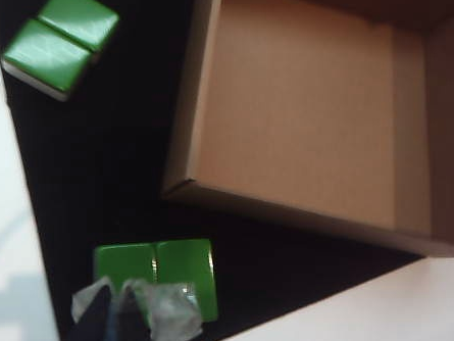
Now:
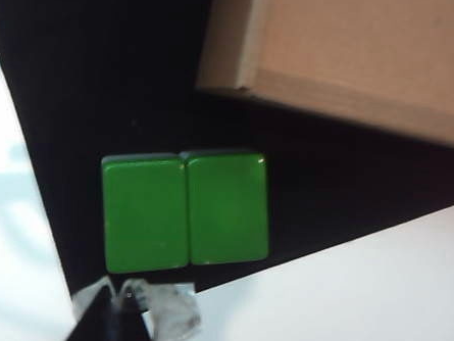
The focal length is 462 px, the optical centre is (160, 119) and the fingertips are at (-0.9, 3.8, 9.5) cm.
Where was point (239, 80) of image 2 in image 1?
[187, 174]
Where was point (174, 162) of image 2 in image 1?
[147, 245]
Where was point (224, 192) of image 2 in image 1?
[184, 266]
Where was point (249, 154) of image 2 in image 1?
[200, 238]
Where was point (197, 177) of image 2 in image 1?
[164, 255]
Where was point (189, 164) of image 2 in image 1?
[157, 247]
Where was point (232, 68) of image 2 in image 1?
[181, 170]
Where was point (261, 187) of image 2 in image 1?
[210, 264]
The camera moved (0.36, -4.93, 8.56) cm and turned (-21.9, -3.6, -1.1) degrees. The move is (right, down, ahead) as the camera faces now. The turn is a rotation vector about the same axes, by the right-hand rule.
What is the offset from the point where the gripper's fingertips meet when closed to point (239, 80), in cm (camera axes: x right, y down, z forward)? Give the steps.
Match in image 1: (187, 174)
Lens distortion: small
With the camera's turn undone = (187, 174) rotated by (21.9, 3.6, 1.1) degrees = (218, -5)
Parallax in y = -5 - 80 = -85 px
Pixels from centre = -5 - 119 = -124 px
Depth = (focal length * move down - pixels from centre * move ahead) / parallax = (462 * (-4.93) - (-124) * 8.56) / (-85) = (-2277.66 - (-1061.44)) / (-85) = -1216.22 / (-85) = 14.3 cm
Right of the camera = (x - centre x) * depth / focal length = (239 - 160) * 14.3 / 462 = 2.4 cm
Down from the camera = (y - centre y) * depth / focal length = (80 - 119) * 14.3 / 462 = -1.2 cm
From the fingertips = (right, down, depth) - fingertips = (2.4, -1.2, 14.3) - (-0.9, 3.8, 9.5) = (3.3, -5.0, 4.8) cm
Between the fingers? no
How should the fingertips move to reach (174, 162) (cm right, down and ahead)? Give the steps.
Match in image 1: (147, 245)
Lens distortion: small
With the camera's turn undone = (147, 245) rotated by (21.9, 3.6, 1.1) degrees = (176, 65)
Parallax in y = 65 - 162 = -97 px
Pixels from centre = 65 - 119 = -54 px
Depth = (focal length * move down - pixels from centre * move ahead) / parallax = (462 * (-4.93) - (-54) * 8.56) / (-97) = (-2277.66 - (-462.24)) / (-97) = -1815.42 / (-97) = 18.7 cm
Right of the camera = (x - centre x) * depth / focal length = (174 - 160) * 18.7 / 462 = 0.6 cm
Down from the camera = (y - centre y) * depth / focal length = (162 - 119) * 18.7 / 462 = 1.7 cm
From the fingertips = (right, down, depth) - fingertips = (0.6, 1.7, 18.7) - (-0.9, 3.8, 9.5) = (1.5, -2.1, 9.2) cm
Between the fingers? no
